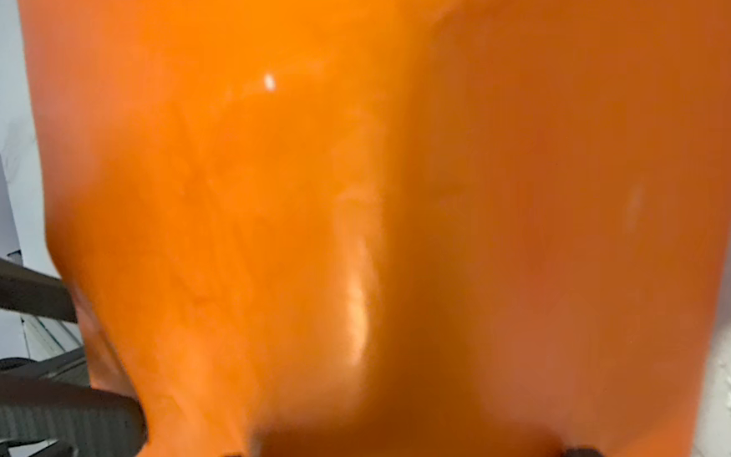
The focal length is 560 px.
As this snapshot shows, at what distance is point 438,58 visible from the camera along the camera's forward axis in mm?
53

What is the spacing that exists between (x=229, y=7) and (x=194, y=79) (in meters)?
0.013

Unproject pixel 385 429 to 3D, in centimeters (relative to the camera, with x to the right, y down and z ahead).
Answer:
(0.3, 2.4, 7.6)

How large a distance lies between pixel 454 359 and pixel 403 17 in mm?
40

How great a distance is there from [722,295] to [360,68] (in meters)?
0.096

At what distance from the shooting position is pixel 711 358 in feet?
0.387

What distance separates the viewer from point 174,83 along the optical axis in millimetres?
79

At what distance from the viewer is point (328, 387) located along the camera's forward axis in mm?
79

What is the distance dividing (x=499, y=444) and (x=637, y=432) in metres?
0.043

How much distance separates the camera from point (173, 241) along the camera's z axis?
9.7 cm

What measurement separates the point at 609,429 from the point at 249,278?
6.5 cm

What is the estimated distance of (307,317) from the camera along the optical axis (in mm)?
78

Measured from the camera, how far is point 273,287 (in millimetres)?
81

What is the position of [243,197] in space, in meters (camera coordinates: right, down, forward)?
(-0.016, -0.004, 0.078)

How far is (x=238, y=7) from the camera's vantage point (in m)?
0.064

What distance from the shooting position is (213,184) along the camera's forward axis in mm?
81

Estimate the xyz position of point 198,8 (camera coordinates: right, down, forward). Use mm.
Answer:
(-21, -26, 70)
